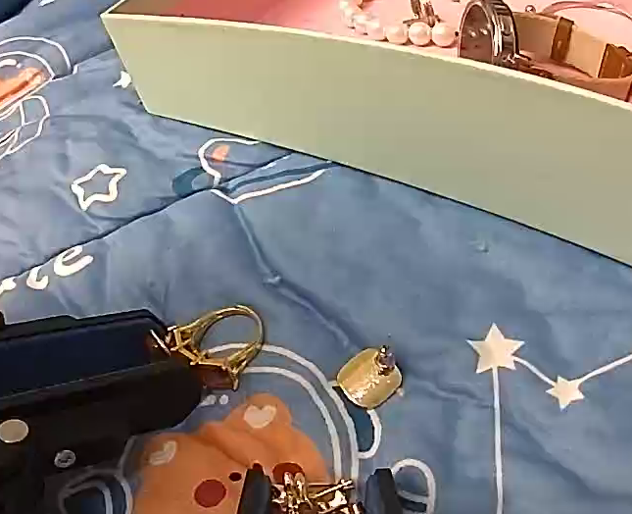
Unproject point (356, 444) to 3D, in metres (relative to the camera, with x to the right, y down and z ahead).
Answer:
(0.009, 0.042, 0.130)

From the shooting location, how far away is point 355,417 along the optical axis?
0.445 ft

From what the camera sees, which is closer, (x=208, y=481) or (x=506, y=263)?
(x=208, y=481)

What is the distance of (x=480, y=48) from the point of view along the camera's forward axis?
184mm

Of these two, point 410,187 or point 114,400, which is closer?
point 114,400

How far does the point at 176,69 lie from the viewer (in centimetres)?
20.7

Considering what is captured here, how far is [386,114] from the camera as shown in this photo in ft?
0.544

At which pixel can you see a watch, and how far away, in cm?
(498, 30), 17.0 cm

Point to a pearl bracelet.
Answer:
(399, 13)

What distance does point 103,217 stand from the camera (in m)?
0.201

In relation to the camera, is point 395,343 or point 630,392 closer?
point 630,392

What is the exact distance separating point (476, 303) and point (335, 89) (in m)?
0.073

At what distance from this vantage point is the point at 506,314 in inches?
5.75

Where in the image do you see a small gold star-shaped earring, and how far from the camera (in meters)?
(311, 508), 0.119 meters

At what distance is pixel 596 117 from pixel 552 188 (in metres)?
0.028

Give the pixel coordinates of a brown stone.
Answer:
[218,334]

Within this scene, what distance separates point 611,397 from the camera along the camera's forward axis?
0.409 feet

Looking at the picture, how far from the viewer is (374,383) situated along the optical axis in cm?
14.0

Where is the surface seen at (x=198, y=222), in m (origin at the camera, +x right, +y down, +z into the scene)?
(-0.037, -0.011, 0.190)

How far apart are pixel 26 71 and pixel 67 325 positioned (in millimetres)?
194

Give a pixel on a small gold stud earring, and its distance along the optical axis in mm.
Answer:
(370, 374), 141 mm
